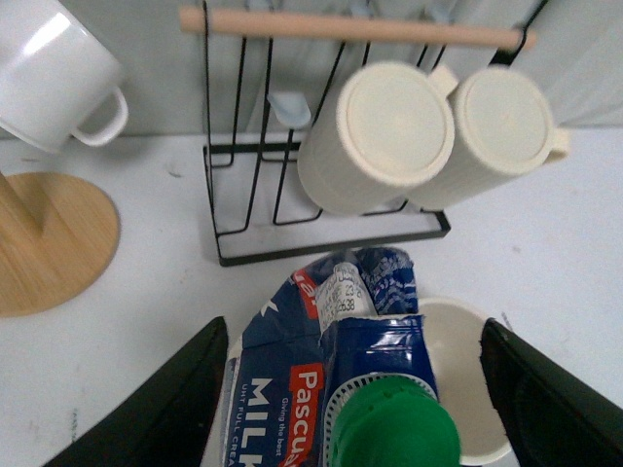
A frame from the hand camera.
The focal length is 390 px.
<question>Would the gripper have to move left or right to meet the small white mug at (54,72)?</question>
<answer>left</answer>
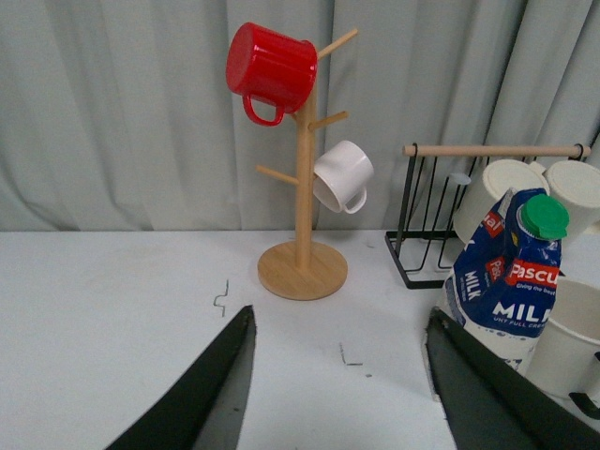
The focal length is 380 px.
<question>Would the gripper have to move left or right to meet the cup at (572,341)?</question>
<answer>right</answer>
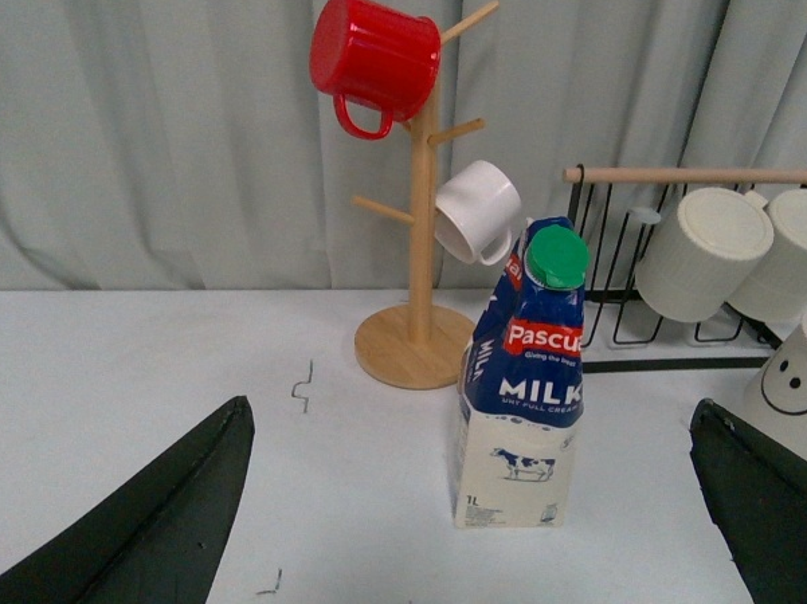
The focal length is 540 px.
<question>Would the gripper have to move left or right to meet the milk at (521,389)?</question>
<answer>right</answer>
